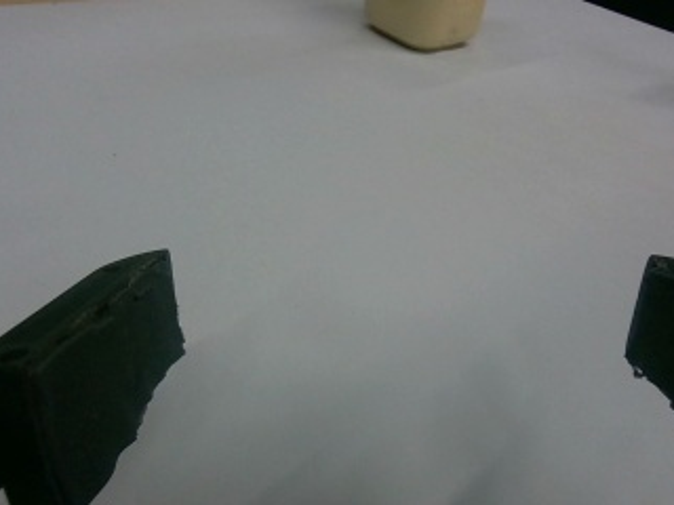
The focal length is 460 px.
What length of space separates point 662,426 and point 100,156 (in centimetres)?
25.9

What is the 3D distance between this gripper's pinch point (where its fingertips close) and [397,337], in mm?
59

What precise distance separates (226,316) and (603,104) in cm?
34.0

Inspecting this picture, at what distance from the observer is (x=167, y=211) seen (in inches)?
7.93

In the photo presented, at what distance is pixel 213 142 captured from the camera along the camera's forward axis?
24.5cm

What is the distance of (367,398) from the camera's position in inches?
5.80

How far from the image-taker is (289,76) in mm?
314

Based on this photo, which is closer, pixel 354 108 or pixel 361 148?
pixel 361 148

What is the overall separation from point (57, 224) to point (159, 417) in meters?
0.099

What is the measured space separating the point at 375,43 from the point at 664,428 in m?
0.340

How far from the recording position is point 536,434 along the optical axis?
0.145 metres

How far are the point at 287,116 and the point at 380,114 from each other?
5.9 cm

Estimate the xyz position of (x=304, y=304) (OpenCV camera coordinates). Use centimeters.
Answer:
(-1.2, 1.9, 17.3)

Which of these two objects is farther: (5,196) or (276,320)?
(5,196)

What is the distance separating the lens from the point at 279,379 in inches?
5.87

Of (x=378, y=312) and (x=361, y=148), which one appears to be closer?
(x=378, y=312)

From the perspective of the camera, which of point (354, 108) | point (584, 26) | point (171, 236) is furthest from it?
point (584, 26)

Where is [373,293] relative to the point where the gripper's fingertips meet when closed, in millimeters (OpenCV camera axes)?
(-1, 9, 67)

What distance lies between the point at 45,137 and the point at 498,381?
9.24 inches

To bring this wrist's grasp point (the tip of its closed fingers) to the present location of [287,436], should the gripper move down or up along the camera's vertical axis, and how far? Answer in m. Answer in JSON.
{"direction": "down", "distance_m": 0.047}

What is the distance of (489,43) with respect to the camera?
0.419 metres

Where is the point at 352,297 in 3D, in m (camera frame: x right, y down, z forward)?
(0.006, 0.018, 0.178)

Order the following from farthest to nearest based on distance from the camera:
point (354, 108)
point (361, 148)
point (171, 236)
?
point (354, 108)
point (361, 148)
point (171, 236)

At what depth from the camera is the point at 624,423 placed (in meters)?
0.150

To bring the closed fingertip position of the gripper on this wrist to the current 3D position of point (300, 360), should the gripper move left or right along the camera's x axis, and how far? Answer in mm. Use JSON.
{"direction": "left", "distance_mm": 28}

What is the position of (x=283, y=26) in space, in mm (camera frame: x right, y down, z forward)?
(-45, -190, 384)

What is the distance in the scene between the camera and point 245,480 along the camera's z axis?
12.6 cm
